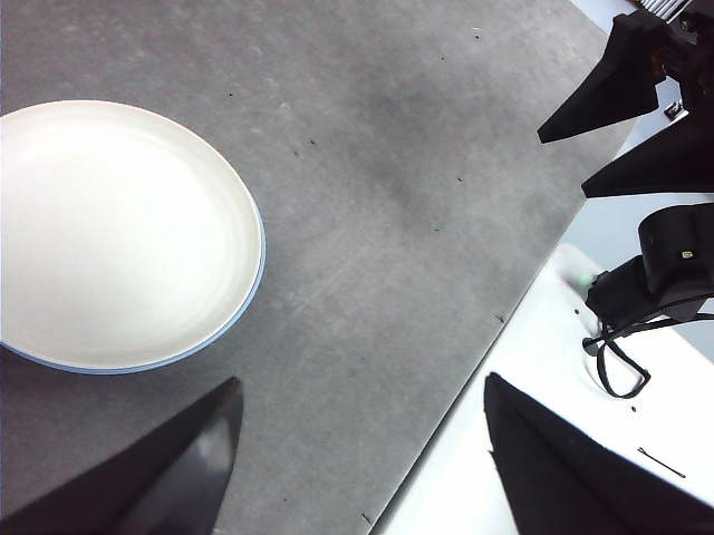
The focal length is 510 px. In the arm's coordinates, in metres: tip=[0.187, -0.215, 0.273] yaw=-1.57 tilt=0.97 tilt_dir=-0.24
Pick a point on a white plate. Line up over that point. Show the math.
White plate: pixel (135, 240)
Where the gripper would land: (238, 517)
Offset right in the picture ~ -0.098 m
Offset up in the picture ~ 0.167 m
Picture right, in the arm's axes = (cos(yaw), sin(yaw)) = (cos(-1.57), sin(-1.57)) = (0.001, -1.000)
Picture up, in the arm's axes = (-sin(yaw), cos(yaw)) = (1.000, 0.001)
Move = offset right * picture right + offset up * picture up = -0.098 * (0.001, -1.000) + 0.167 * (1.000, 0.001) = (0.167, 0.098) m
Target = tip + move = (0.187, -0.215) + (0.167, 0.098) = (0.354, -0.117) m
Distance to move = sqrt(0.167**2 + 0.098**2) = 0.194 m
Lined up to begin with (within 0.02 m)? 0.194 >= 0.02, so no
